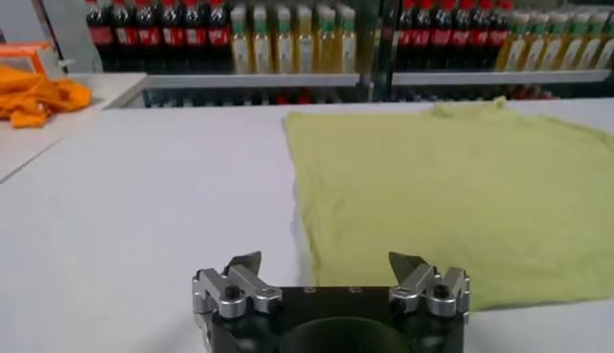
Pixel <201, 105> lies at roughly 126 cm from the camera.
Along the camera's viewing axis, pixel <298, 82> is 108 cm out.
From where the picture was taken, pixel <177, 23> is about 97 cm away.
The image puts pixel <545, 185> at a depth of 41 cm.
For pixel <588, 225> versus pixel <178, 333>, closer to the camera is pixel <178, 333>.
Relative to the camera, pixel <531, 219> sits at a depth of 35 cm.
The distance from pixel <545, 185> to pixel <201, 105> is 116 cm.
